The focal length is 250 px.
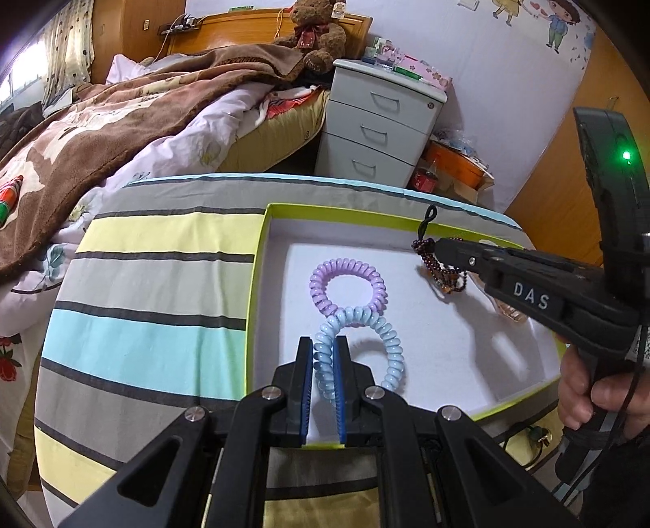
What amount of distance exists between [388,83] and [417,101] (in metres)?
0.11

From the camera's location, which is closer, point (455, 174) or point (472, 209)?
point (472, 209)

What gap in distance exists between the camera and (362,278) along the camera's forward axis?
18.5 cm

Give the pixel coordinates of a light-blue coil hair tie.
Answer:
(389,345)

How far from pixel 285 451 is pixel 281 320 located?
8.1cm

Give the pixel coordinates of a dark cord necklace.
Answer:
(536,432)

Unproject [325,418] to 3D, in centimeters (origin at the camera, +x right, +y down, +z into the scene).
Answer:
(0.2, 7.9, 12.6)

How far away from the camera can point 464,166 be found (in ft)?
3.01

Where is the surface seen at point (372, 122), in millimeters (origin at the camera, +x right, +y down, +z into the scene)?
(183, -566, 759)

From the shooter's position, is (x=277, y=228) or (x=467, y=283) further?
(x=467, y=283)

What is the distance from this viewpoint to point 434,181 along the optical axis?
3.077 feet

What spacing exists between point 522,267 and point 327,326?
0.11 m

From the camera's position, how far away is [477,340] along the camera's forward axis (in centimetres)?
17.4

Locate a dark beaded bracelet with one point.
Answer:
(441, 274)

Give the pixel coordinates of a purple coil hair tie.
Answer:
(347, 286)

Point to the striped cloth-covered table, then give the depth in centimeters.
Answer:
(154, 284), 15.2 centimeters

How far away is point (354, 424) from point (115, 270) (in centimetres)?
20.1

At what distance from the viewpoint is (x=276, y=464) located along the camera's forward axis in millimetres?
107

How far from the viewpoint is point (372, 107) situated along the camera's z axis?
71.5 centimetres

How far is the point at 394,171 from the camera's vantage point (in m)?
0.88

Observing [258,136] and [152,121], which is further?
[258,136]

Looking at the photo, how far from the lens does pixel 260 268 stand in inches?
5.92
